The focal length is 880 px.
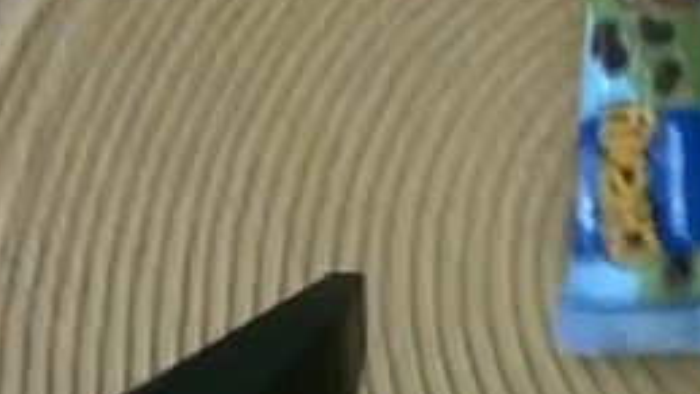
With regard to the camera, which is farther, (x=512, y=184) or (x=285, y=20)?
(x=285, y=20)

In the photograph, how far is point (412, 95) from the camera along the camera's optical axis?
203 millimetres

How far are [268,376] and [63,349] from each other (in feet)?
0.403

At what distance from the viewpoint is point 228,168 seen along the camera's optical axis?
0.202 m

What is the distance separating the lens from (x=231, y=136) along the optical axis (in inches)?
8.06

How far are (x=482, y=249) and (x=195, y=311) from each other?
60 millimetres

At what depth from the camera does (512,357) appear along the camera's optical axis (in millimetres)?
177

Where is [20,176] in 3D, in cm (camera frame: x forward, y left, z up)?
(20.7, 7.0, 0.5)

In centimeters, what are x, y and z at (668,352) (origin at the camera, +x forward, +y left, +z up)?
(17.2, -6.5, -3.2)

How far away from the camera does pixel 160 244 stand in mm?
197

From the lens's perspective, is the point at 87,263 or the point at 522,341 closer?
the point at 522,341

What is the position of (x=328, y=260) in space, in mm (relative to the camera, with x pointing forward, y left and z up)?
(190, 4, -13)

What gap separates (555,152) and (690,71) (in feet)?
0.115

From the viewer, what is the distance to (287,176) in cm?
20.0

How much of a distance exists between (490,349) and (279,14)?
9.5cm

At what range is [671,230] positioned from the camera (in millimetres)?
163

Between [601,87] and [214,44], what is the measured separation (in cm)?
9.2

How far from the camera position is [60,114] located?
0.213m

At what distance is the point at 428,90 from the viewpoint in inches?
8.02

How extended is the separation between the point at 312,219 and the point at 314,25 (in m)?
0.050
